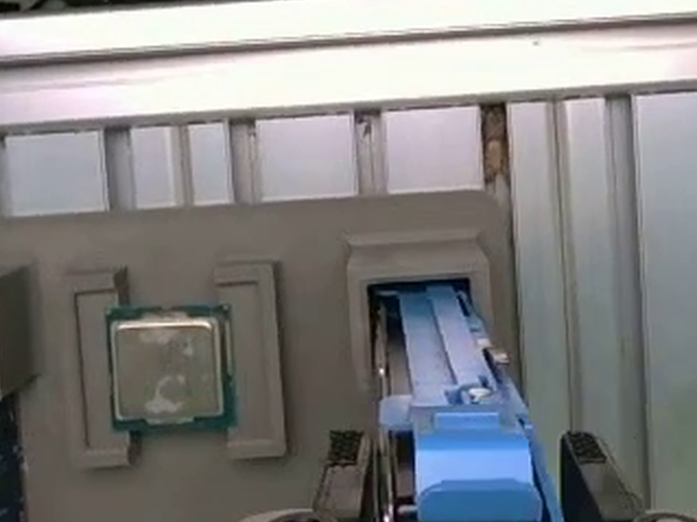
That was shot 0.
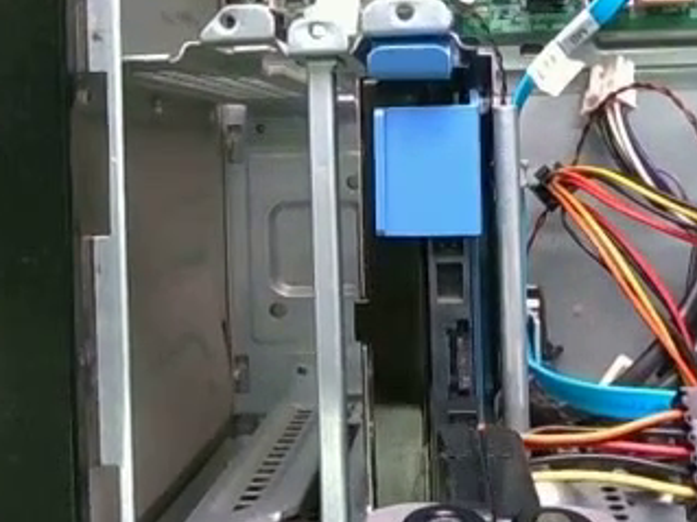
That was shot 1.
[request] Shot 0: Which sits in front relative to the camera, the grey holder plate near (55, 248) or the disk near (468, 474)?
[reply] The disk.
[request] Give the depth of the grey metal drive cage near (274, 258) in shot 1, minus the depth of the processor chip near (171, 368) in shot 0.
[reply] 3.0 inches.
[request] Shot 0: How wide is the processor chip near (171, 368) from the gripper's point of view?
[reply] About 1.4 inches.
